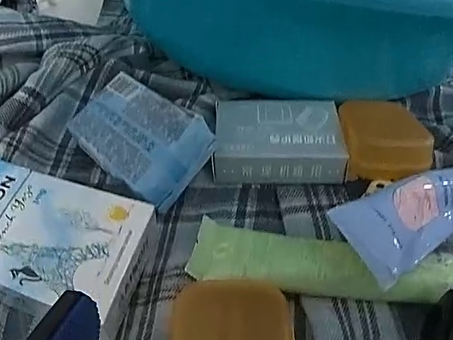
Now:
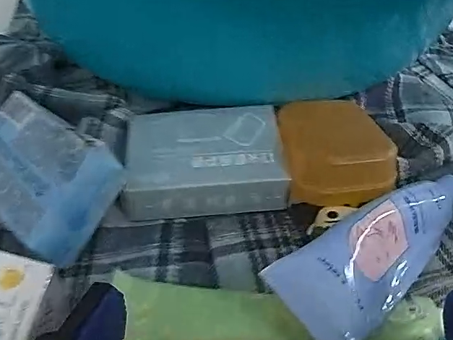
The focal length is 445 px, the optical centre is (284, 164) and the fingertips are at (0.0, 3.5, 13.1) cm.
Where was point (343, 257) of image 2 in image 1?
[389, 210]
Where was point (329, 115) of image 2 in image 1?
[380, 112]
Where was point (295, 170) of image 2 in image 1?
[352, 150]
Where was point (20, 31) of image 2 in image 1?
[109, 26]
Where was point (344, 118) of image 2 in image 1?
[393, 115]
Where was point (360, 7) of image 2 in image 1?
[408, 25]
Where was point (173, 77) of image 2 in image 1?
[250, 73]
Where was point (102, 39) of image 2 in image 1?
[191, 37]
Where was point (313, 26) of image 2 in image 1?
[367, 38]
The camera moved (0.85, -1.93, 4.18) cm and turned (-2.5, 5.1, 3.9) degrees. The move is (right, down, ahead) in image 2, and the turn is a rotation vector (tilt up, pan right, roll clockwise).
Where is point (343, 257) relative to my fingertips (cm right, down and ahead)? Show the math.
Same point in image 1: (389, 210)
Lens distortion: small
With the camera's turn undone = (389, 210) rotated by (2.5, -5.1, -3.9) degrees = (350, 184)
Shift in y = 184 − 257 = -73 px
Pixels from centre = 184 − 164 = 20 px
Depth = (focal length × move down − pixels from centre × move ahead) ÷ shift = (445 × (-1.93) − 20 × 4.18) ÷ (-73) = (-858.85 − 83.6) ÷ (-73) = -942.45 ÷ (-73) = 12.9 cm
Right of the camera = (x − centre x) × depth ÷ focal length = (343 − 284) × 12.9 ÷ 445 = 1.7 cm
Down from the camera = (y − centre y) × depth ÷ focal length = (257 − 164) × 12.9 ÷ 445 = 2.7 cm
Offset = (right, down, depth) − fingertips = (1.7, 2.7, 12.9) − (0.0, 3.5, 13.1) = (1.7, -0.8, -0.2) cm
Is that point where the fingertips would close? yes
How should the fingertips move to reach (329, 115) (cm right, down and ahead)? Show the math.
Same point in image 1: (380, 112)
Lens distortion: small
With the camera's turn undone = (380, 112) rotated by (2.5, -5.1, -3.9) degrees = (335, 88)
Shift in y = 88 − 115 = -27 px
Pixels from centre = 88 − 164 = -76 px
Depth = (focal length × move down − pixels from centre × move ahead) ÷ shift = (445 × (-1.93) − (-76) × 4.18) ÷ (-27) = (-858.85 − (-317.68)) ÷ (-27) = -541.17 ÷ (-27) = 20.0 cm
Right of the camera = (x − centre x) × depth ÷ focal length = (329 − 284) × 20.0 ÷ 445 = 2.0 cm
Down from the camera = (y − centre y) × depth ÷ focal length = (115 − 164) × 20.0 ÷ 445 = -2.2 cm
Offset = (right, down, depth) − fingertips = (2.0, -2.2, 20.0) − (0.0, 3.5, 13.1) = (2.0, -5.7, 6.9) cm
Is that point where the fingertips would close? no
